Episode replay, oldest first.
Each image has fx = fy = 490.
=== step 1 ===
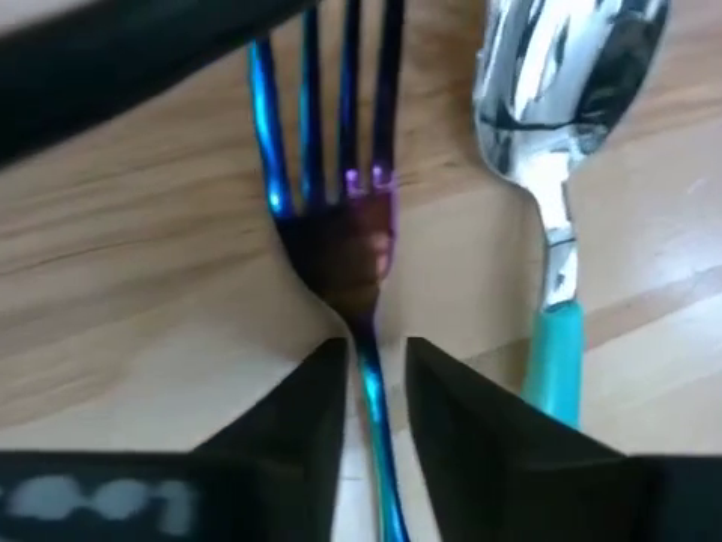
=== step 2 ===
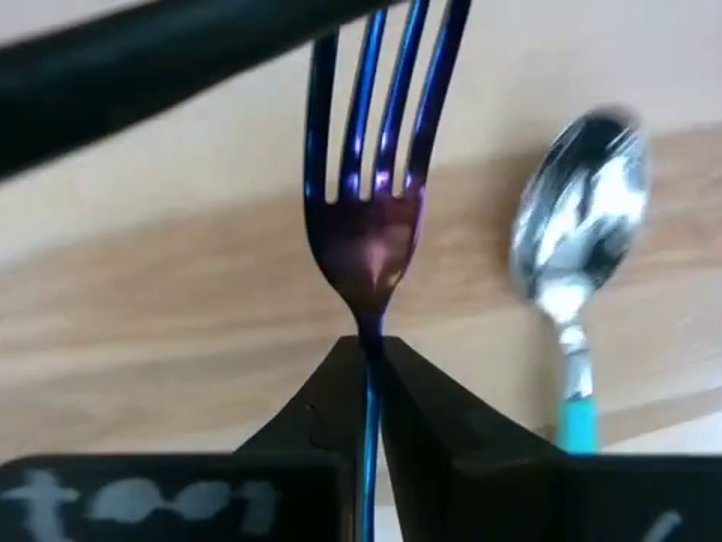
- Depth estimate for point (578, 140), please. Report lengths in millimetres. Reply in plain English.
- Depth: 135 mm.
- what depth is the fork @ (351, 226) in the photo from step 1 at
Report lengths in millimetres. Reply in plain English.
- Maybe 88 mm.
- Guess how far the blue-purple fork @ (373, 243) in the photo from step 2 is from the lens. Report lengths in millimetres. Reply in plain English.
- It's roughly 104 mm from the lens.
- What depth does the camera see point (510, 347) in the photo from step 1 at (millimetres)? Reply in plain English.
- Point (510, 347) in the photo from step 1 sits about 116 mm away.
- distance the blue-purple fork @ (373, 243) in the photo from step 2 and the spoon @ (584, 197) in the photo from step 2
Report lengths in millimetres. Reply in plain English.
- Roughly 69 mm in a straight line.
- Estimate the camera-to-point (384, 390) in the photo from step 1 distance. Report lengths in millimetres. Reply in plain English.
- Looks like 109 mm.
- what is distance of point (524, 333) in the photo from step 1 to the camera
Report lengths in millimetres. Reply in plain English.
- Roughly 115 mm.
